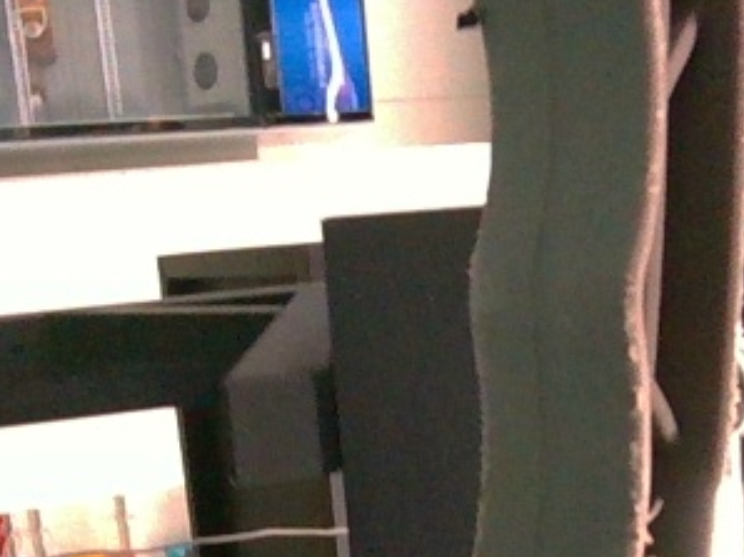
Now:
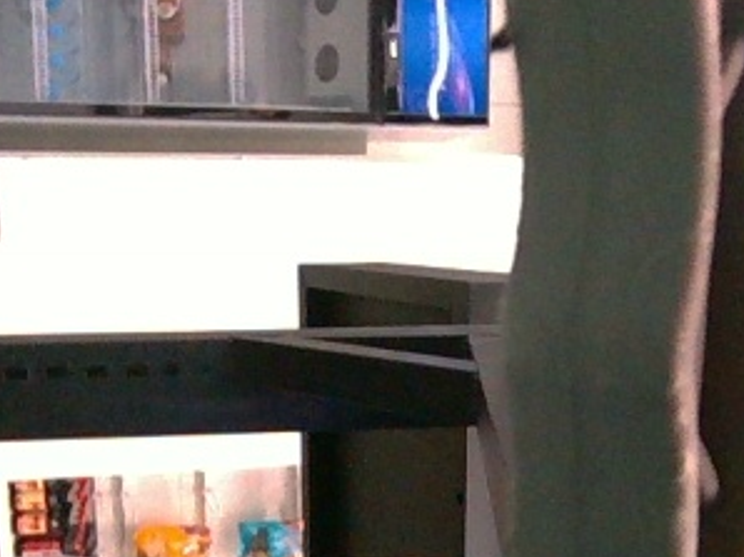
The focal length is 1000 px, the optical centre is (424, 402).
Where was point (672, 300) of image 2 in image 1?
moved
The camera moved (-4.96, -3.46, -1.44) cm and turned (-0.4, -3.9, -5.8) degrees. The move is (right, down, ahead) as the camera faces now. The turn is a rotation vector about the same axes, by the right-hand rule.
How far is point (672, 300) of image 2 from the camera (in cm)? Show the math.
Match in image 1: it moved, so can't triangulate
Depth by eye ≈ 7.0 cm
